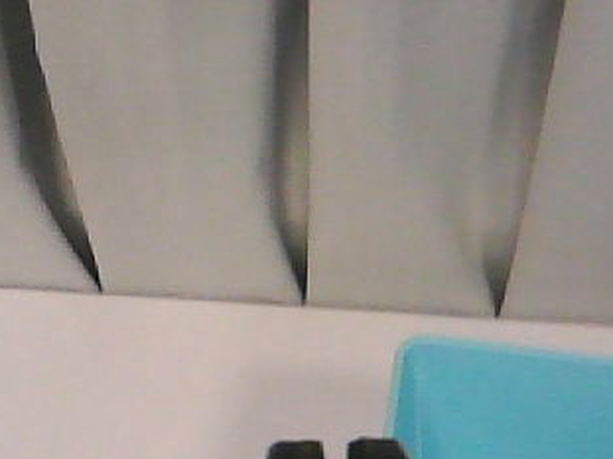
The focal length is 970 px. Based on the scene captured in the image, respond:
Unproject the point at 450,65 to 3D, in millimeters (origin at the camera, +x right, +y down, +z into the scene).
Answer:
(69, -78, 468)

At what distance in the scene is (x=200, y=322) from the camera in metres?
0.597

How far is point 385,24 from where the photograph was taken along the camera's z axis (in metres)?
0.444

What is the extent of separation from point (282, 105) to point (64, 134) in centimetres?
11.5

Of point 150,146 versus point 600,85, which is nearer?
point 600,85

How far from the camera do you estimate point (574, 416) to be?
45.3 centimetres

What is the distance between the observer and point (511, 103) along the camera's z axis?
0.491 m

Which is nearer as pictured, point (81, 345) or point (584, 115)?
point (584, 115)

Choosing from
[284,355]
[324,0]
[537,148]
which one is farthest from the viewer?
[284,355]

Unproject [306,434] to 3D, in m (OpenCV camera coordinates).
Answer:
(0.000, 0.114, 0.535)

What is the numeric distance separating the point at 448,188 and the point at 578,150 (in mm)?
72

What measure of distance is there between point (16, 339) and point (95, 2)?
234 millimetres

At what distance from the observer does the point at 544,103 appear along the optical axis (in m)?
0.495

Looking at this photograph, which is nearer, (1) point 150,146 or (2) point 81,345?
(1) point 150,146

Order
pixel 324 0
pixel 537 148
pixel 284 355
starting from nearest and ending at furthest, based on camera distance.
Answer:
pixel 324 0 → pixel 537 148 → pixel 284 355

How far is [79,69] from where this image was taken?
1.570ft

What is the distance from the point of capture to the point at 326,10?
446 mm

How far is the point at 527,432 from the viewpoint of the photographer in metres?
0.466

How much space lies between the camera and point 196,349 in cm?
58.1

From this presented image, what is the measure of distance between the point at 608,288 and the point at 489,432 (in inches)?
5.80

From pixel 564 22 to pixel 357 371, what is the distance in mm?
233

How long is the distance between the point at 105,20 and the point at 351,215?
0.170m

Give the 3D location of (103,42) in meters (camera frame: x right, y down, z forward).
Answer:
(-0.095, -0.088, 0.464)
